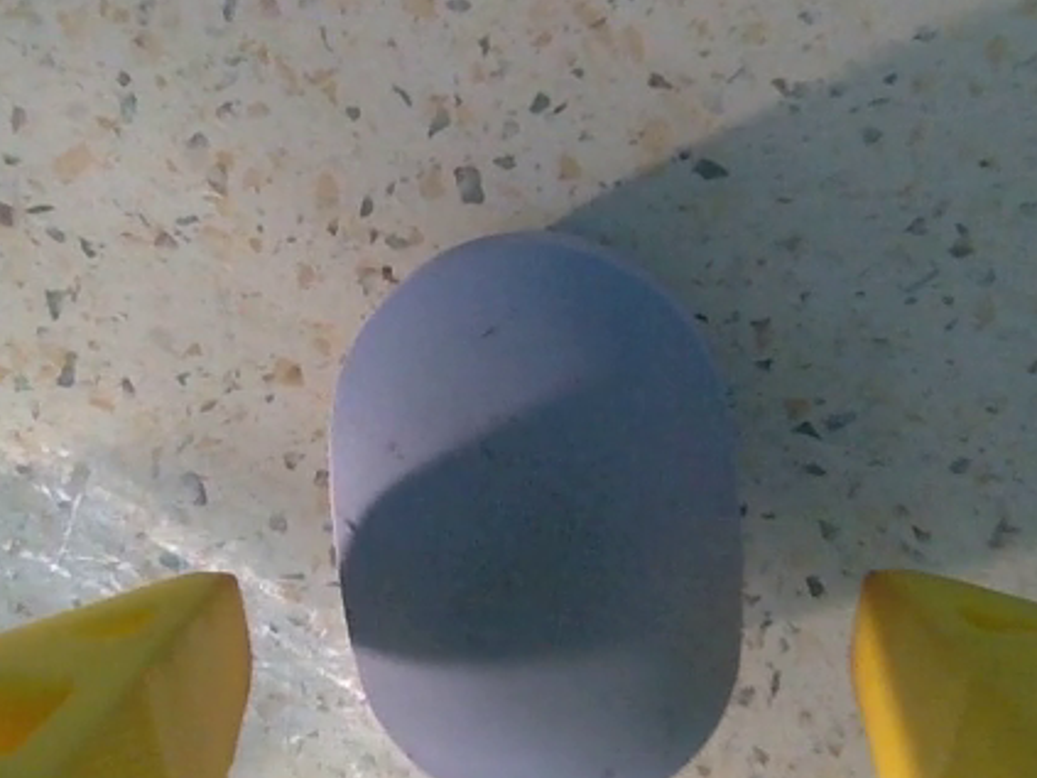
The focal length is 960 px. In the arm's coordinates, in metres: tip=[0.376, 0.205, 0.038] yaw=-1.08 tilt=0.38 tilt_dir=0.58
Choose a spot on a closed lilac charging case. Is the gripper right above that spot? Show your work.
Closed lilac charging case: at (538, 514)
Going straight down, the gripper lands at: (549, 621)
Offset right in the picture ≈ -0.001 m
Offset up in the picture ≈ 0.012 m
Picture right, in the arm's axes = (cos(yaw), sin(yaw)) = (cos(-1.08), sin(-1.08)) = (0.471, -0.882)
Picture up, in the arm's axes = (-sin(yaw), cos(yaw)) = (0.882, 0.471)
Move = offset right × picture right + offset up × picture up = -0.001 × (0.471, -0.882) + 0.012 × (0.882, 0.471) = (0.010, 0.007) m
Target = tip + move = (0.376, 0.205) + (0.010, 0.007) = (0.386, 0.212) m
Length of the move = √(0.010² + 0.007²) = 0.012 m
Lined up (within 0.02 m)? 0.012 < 0.02, so yes
